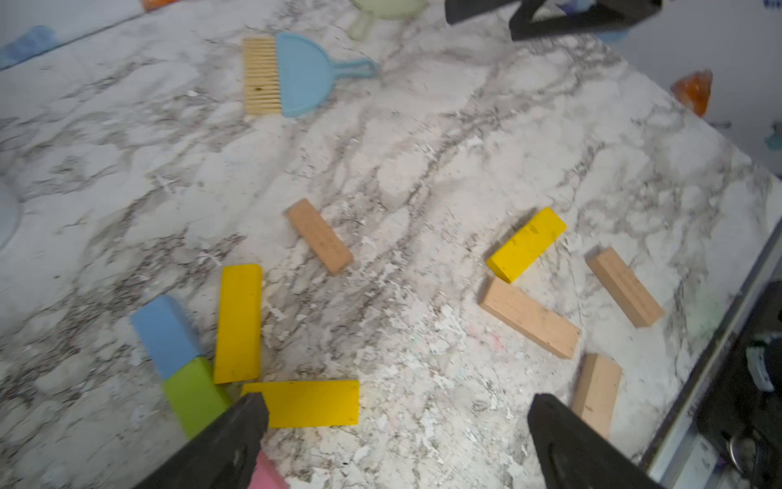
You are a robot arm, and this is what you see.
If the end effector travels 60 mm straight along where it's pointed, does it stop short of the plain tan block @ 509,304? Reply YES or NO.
YES

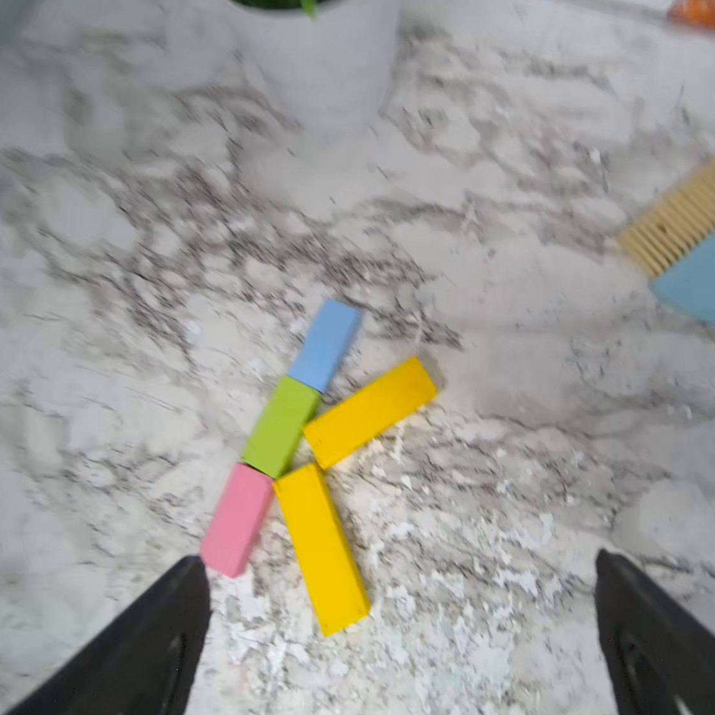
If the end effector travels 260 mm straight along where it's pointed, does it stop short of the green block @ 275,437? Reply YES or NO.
NO

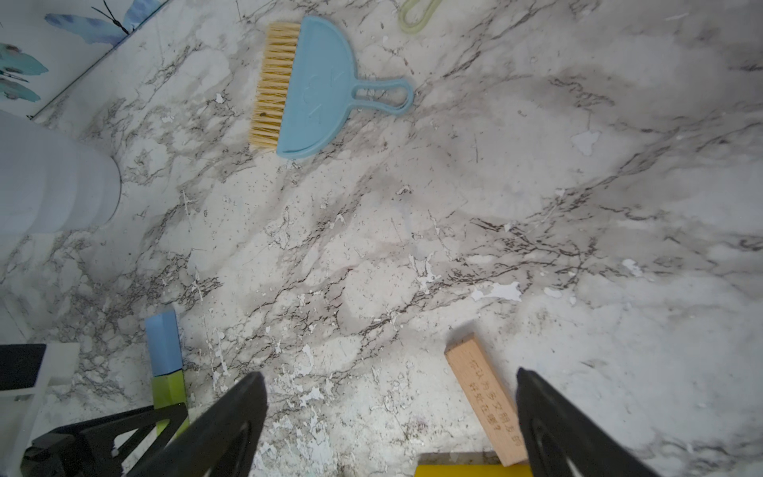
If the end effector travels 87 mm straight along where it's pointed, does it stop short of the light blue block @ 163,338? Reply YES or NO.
YES

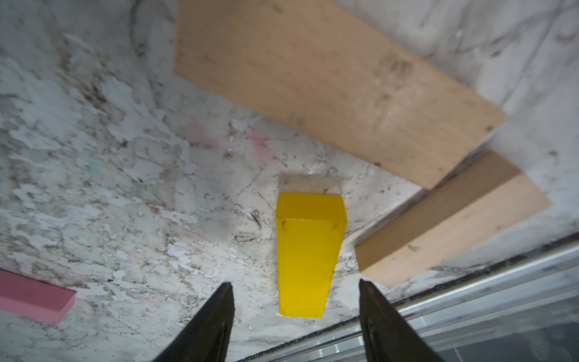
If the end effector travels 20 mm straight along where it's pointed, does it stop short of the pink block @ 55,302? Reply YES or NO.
YES

